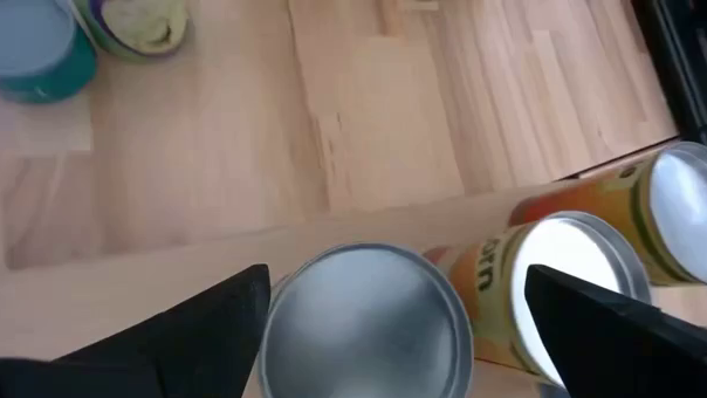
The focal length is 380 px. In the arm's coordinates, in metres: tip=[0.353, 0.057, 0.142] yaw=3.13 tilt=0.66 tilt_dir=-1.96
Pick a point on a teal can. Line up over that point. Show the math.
Teal can: at (47, 64)
Where the gripper would land: (388, 281)
Offset right in the picture ~ -0.159 m
Offset up in the picture ~ 0.120 m
Picture right, in the arm's axes = (cos(yaw), sin(yaw)) = (cos(3.13), sin(3.13)) = (-1.000, 0.012)
Picture up, in the arm's axes = (-sin(yaw), cos(yaw)) = (-0.012, -1.000)
Move = offset right * picture right + offset up * picture up = -0.159 * (-1.000, 0.012) + 0.120 * (-0.012, -1.000) = (0.158, -0.122) m
Goal = tip + move = (0.353, 0.057) + (0.158, -0.122) = (0.511, -0.065) m
Distance to move = sqrt(0.158**2 + (-0.122)**2) = 0.200 m
Lined up to begin with (within 0.02 m)? 0.200 >= 0.02, so no
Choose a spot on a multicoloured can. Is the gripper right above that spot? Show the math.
Multicoloured can: at (570, 241)
Where the gripper would land: (388, 281)
Offset right in the picture ~ 0.076 m
Offset up in the picture ~ 0.016 m
Picture right, in the arm's axes = (cos(yaw), sin(yaw)) = (cos(3.13), sin(3.13)) = (-1.000, 0.012)
Picture up, in the arm's axes = (-sin(yaw), cos(yaw)) = (-0.012, -1.000)
Move = offset right * picture right + offset up * picture up = 0.076 * (-1.000, 0.012) + 0.016 * (-0.012, -1.000) = (-0.076, -0.015) m
Goal = tip + move = (0.353, 0.057) + (-0.076, -0.015) = (0.277, 0.042) m
Distance to move = sqrt((-0.076)**2 + (-0.015)**2) = 0.077 m
Lined up (within 0.02 m)? 0.077 >= 0.02, so no
